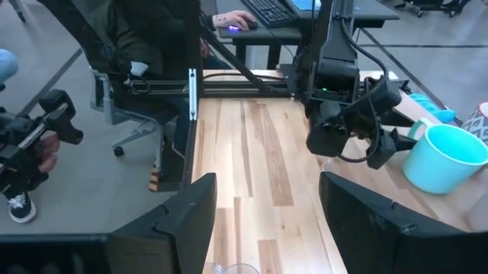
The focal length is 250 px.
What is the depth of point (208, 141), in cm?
67.9
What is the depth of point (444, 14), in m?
4.347
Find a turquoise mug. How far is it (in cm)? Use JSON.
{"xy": [453, 162], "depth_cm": 34.9}
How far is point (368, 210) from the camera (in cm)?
7.1
